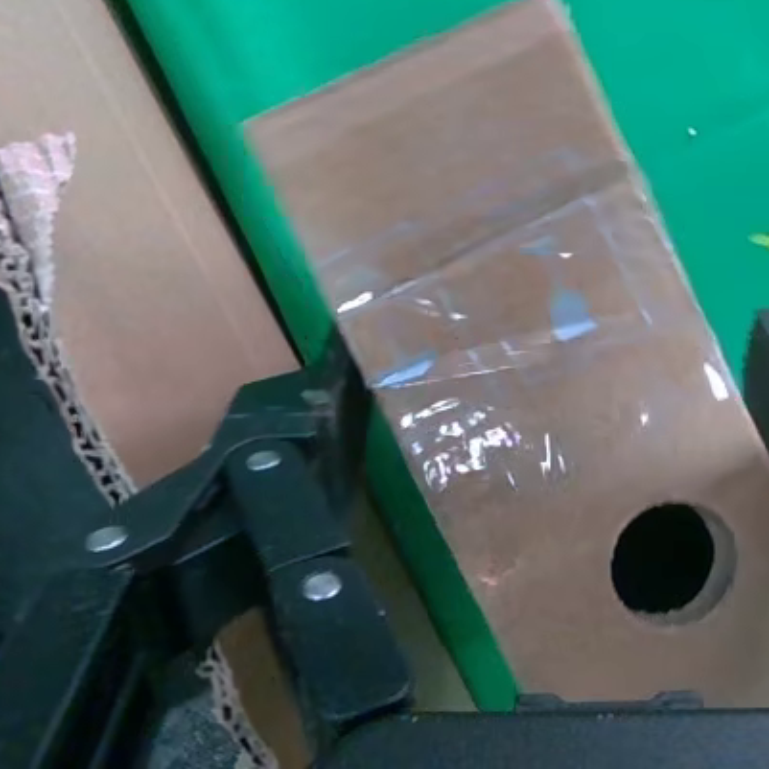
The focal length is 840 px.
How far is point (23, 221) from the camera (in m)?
0.163
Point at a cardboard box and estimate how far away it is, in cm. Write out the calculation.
Position in the image: (451, 165)
Edges: (408, 462), (704, 325)
Size in pixels = √((704 - 408)² + (462 - 325)²) = 326 px
Real size ≈ 5.2 cm
Distance from the camera = focal length · real size / size in pixels = 840 · 5.2 / 326 = 13.4 cm
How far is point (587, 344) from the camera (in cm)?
13.5
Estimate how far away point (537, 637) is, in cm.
13.5
